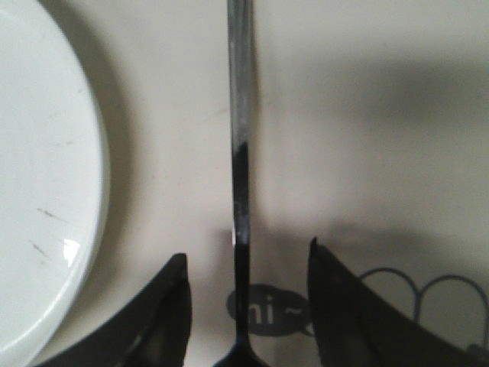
how much to nudge the hand left or right for the spoon located at (241, 355)
Use m. left: 0.003 m
the 3d offset from hand to the round white plate located at (53, 166) in hand frame
Use m. left: 0.077 m, up: 0.022 m, forward: 0.042 m
How far is the spoon located at (241, 355) displaced vertically from the end effector's aim, in the end effector frame? Use m. down: 0.040 m
How far forward is the spoon located at (241, 355), measured from the fingertips along where the gripper points? Use m. 0.009 m
